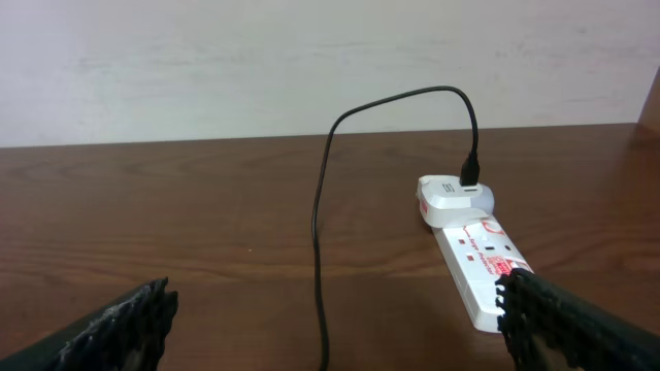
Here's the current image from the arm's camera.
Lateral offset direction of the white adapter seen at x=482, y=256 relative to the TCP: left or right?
Right.
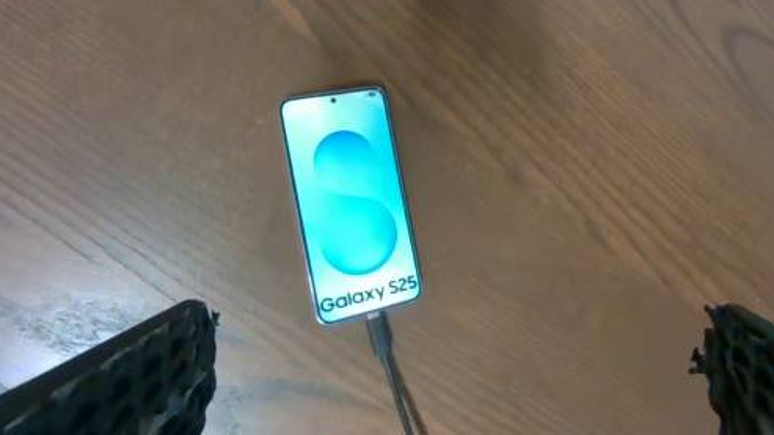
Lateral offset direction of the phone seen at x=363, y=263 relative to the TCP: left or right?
Left.
